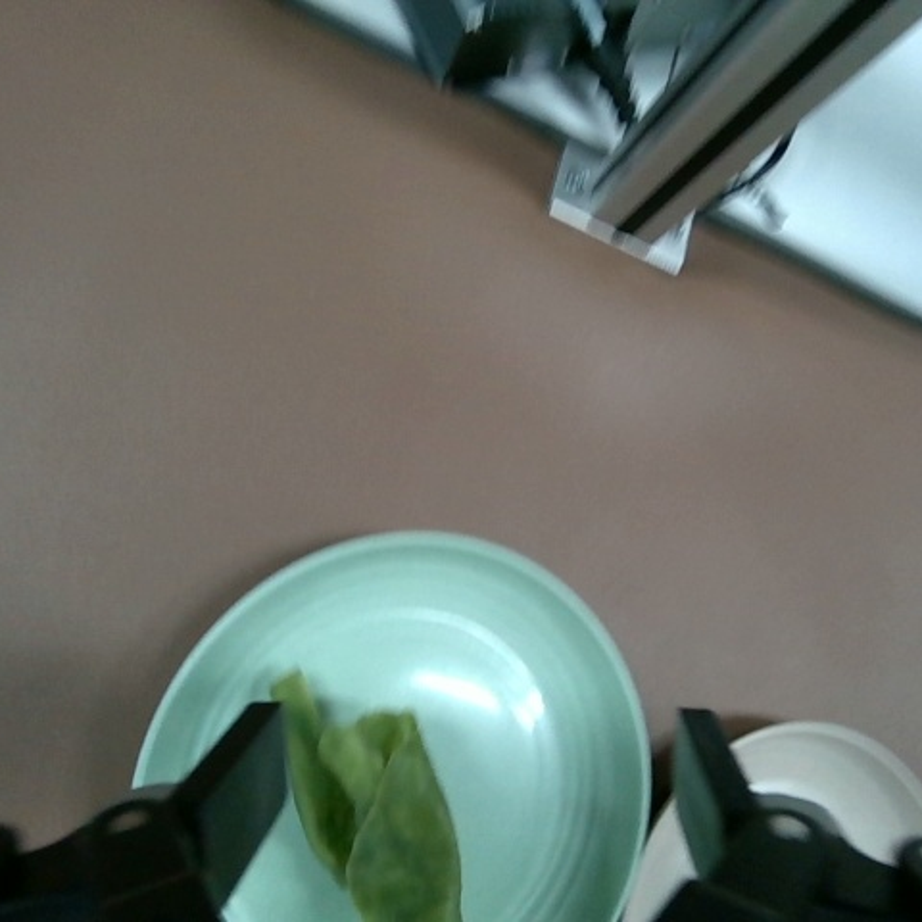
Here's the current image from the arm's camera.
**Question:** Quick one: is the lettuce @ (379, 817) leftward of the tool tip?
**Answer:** Yes.

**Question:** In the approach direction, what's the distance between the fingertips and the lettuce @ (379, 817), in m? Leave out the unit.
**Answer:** 0.061

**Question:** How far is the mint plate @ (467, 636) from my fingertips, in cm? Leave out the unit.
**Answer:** 12.4

